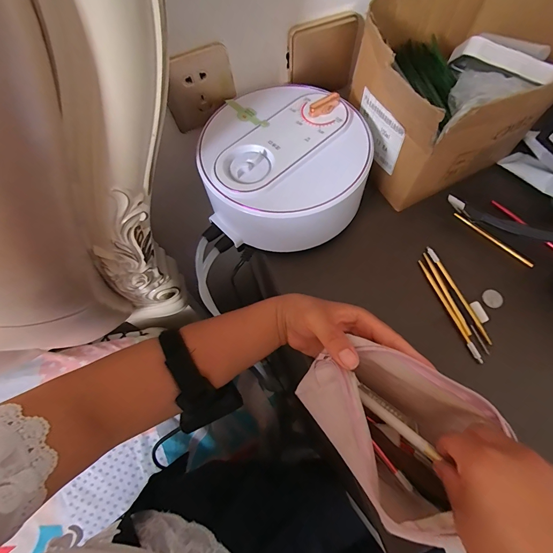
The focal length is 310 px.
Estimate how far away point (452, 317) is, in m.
0.361
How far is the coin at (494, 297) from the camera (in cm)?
36.6
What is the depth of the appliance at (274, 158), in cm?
38.5
